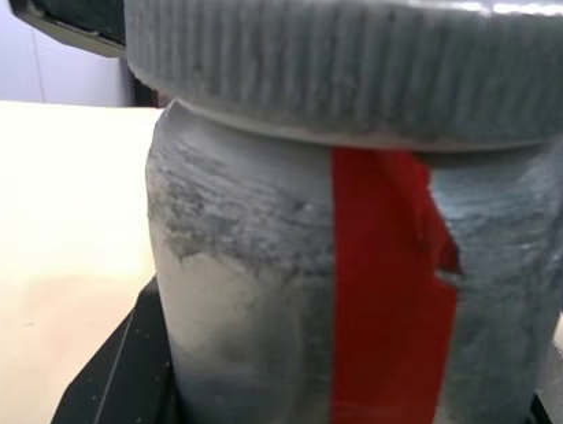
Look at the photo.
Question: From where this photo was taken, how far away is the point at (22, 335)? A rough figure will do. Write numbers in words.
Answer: Twenty-seven centimetres.

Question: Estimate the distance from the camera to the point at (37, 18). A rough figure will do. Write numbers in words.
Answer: Seven centimetres.

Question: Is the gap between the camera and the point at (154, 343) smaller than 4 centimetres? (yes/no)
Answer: No.

